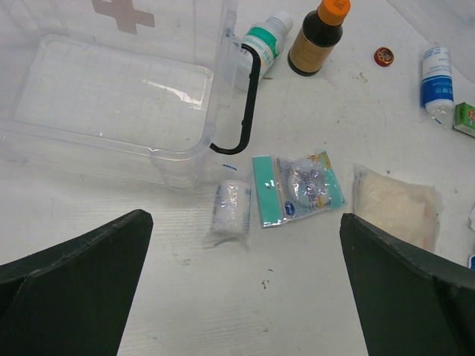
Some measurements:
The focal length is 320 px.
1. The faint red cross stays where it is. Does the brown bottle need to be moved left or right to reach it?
left
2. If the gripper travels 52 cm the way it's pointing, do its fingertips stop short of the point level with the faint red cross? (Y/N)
N
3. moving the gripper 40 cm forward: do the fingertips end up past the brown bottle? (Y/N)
Y
